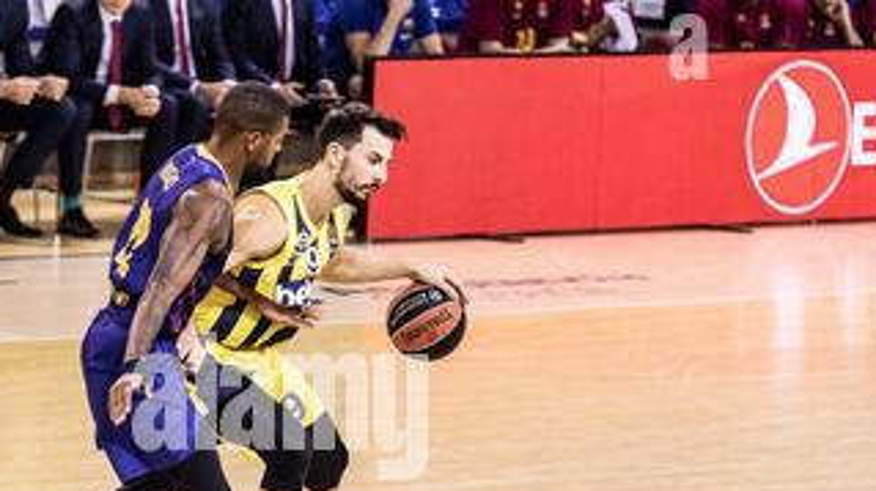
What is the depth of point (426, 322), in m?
12.383
